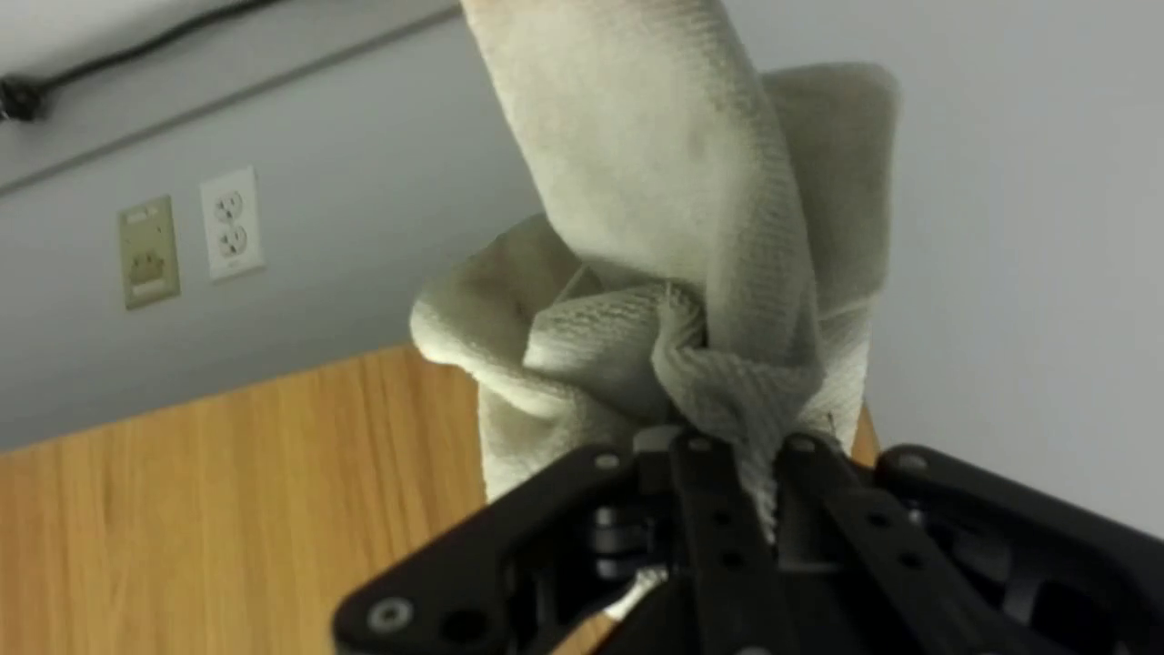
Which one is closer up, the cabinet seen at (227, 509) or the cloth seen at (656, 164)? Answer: cloth
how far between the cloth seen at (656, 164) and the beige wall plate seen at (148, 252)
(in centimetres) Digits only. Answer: 77.7
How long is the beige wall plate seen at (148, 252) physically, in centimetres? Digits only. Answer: 11.8
